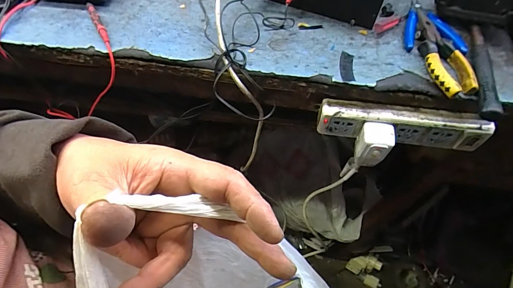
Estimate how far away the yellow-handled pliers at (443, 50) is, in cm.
40.5
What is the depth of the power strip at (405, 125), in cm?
40.4
